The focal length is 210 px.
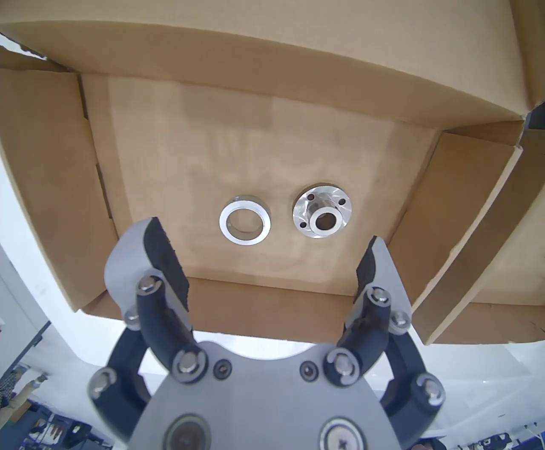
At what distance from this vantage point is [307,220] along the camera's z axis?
0.20 m

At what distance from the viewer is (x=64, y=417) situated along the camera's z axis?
267.0cm

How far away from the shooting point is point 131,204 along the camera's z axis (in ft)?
0.66

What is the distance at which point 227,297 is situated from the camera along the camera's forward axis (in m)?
0.24

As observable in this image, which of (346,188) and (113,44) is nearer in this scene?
(113,44)

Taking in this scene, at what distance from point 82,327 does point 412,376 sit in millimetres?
443

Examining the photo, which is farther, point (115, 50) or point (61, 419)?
point (61, 419)

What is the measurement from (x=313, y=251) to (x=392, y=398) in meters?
0.17

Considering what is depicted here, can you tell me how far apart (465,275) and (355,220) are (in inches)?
4.15

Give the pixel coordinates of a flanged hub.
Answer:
(322, 211)

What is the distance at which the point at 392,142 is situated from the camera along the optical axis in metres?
0.17

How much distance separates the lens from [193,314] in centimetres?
21.3

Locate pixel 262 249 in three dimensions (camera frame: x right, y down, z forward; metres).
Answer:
(-0.003, 0.024, 0.226)

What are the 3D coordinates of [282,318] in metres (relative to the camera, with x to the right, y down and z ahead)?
(0.018, 0.100, 0.225)

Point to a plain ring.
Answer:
(245, 219)

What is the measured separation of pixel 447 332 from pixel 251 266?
0.782 feet

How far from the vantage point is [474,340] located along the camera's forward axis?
21.0 cm

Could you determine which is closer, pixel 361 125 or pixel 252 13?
pixel 252 13

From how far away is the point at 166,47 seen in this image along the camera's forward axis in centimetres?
11.1
